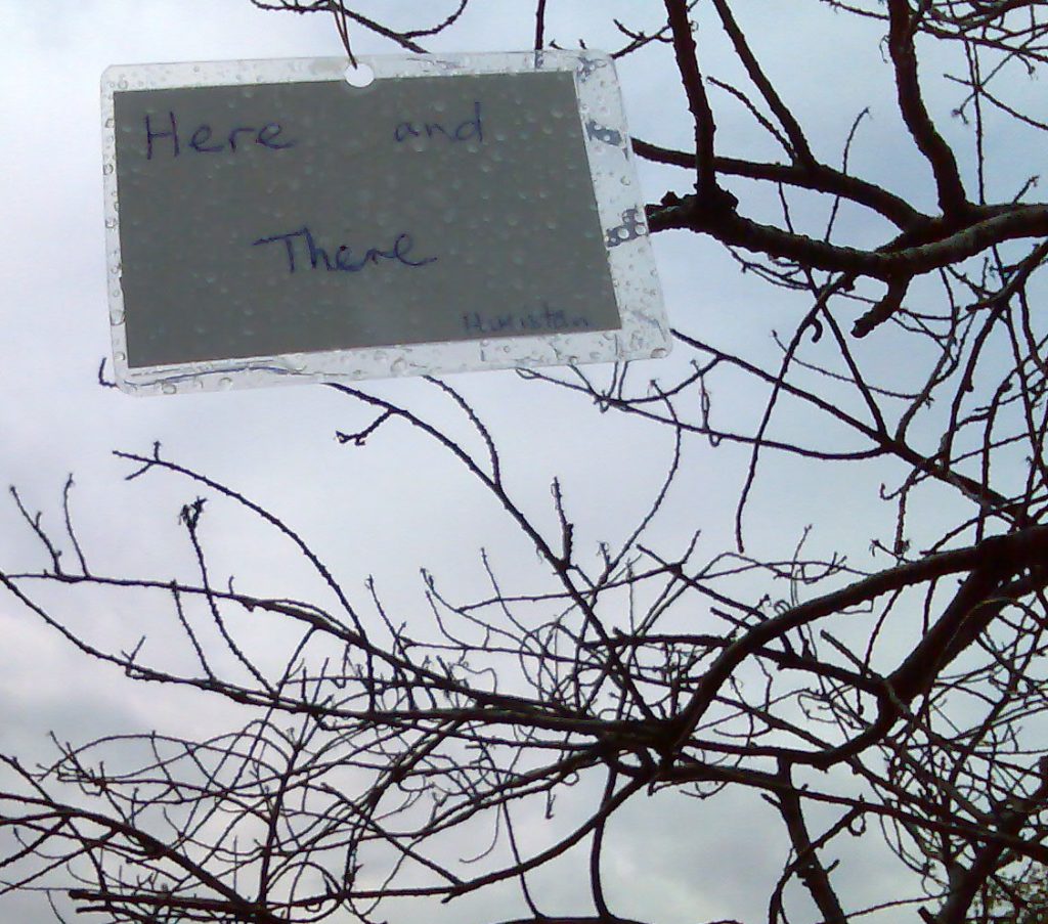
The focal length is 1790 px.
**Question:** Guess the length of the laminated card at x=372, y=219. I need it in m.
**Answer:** 0.107 m, roughly.

